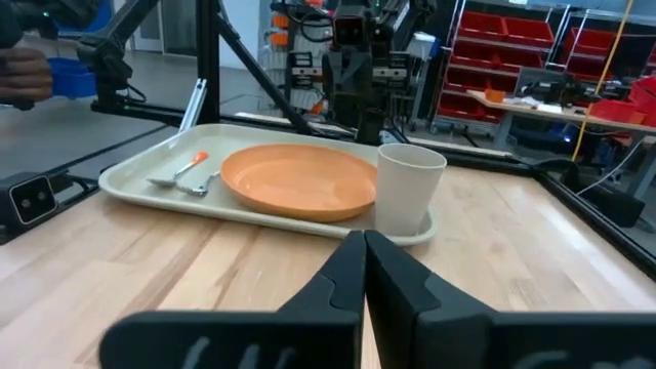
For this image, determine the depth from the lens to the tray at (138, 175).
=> around 46.7 centimetres
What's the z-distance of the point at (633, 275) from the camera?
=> around 39.8 centimetres
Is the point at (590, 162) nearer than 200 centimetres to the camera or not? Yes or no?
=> no
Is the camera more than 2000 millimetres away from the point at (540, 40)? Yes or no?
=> yes
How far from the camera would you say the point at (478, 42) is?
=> around 323.5 centimetres
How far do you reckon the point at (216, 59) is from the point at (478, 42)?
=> around 328.2 centimetres
